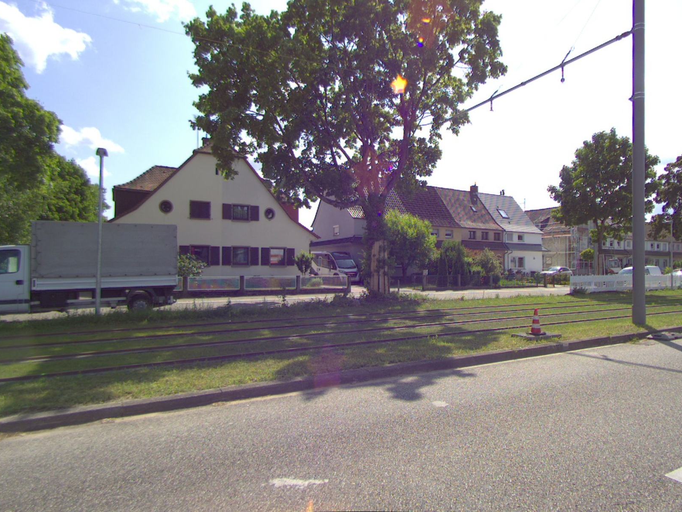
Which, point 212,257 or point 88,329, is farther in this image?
point 212,257

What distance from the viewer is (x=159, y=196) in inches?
1050

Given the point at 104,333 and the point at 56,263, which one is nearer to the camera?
the point at 104,333

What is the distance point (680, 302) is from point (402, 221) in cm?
2059

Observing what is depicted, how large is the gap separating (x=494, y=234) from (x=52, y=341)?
44.7 meters

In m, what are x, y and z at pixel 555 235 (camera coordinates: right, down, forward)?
(27.96, -2.61, 53.10)

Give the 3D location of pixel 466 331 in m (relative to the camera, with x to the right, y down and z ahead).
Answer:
(2.87, 1.65, 9.38)

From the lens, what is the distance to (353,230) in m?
37.6

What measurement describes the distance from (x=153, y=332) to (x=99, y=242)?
16.5 ft

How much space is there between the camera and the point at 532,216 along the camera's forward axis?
58380 mm

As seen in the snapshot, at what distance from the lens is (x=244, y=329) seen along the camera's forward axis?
10.2 m

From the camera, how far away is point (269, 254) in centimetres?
3005

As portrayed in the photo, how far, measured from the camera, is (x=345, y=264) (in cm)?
3449

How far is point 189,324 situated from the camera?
10.9m

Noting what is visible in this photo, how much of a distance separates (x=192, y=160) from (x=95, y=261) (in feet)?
55.5

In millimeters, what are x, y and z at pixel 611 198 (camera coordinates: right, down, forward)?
(15865, -3253, 23655)

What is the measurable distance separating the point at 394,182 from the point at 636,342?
41.4 feet

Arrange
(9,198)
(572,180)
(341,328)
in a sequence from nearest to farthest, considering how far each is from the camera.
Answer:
(341,328) < (9,198) < (572,180)

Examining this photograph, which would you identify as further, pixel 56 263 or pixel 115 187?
pixel 115 187

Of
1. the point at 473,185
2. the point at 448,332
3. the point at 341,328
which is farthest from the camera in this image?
the point at 473,185

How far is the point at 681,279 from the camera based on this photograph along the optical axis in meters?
28.9

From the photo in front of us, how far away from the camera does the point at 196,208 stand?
27636 mm

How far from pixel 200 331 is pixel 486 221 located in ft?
137
